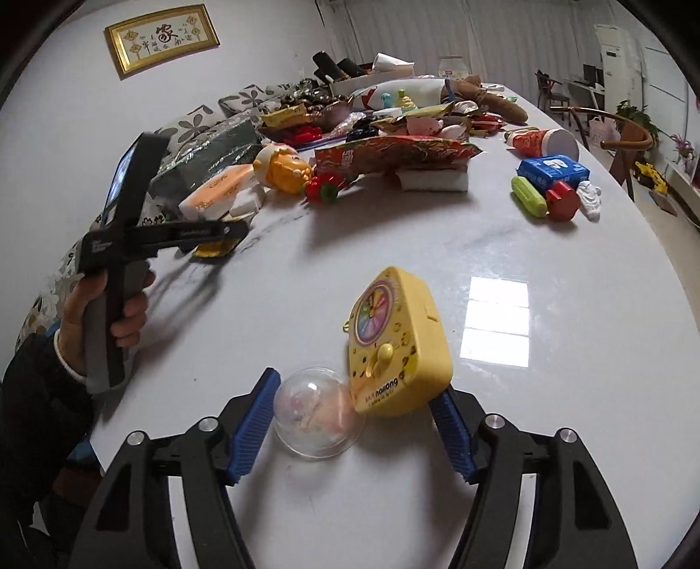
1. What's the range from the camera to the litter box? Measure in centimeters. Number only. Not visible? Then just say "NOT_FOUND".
NOT_FOUND
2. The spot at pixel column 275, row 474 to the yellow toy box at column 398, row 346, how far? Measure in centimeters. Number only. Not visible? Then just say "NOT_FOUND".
9.0
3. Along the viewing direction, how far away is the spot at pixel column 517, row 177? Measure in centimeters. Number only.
19.3
